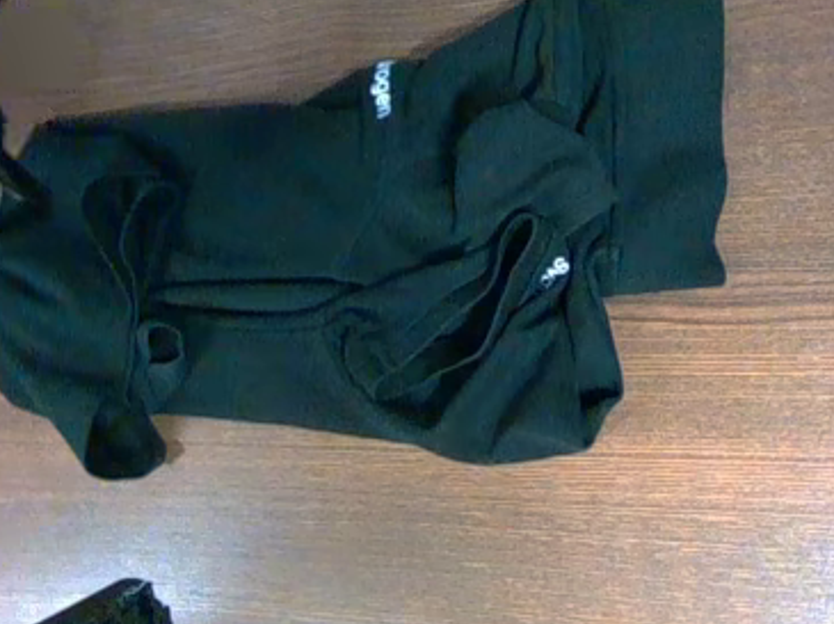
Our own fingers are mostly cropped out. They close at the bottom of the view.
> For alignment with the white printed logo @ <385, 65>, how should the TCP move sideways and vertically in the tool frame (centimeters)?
I'd say 7.6 cm left and 4.2 cm up.
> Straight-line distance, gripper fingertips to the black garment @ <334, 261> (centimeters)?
Around 37.6 cm, I'd say.
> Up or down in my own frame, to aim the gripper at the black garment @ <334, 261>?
You'd move down.
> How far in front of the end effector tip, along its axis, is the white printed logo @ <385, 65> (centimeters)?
Approx. 40.2 cm.
